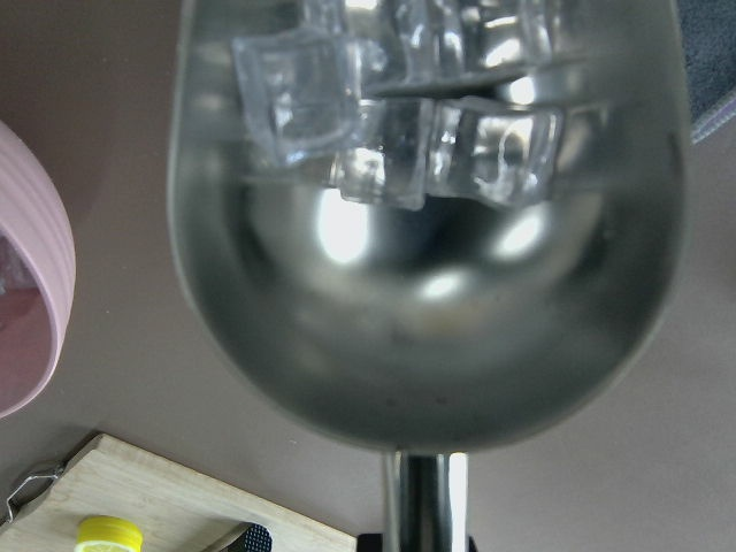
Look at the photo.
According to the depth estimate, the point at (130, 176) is 29.7 cm from the camera.
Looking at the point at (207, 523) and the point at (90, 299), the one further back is the point at (207, 523).
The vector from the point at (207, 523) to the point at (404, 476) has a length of 46.6 cm.
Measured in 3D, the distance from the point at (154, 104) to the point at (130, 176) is 4.7 cm.
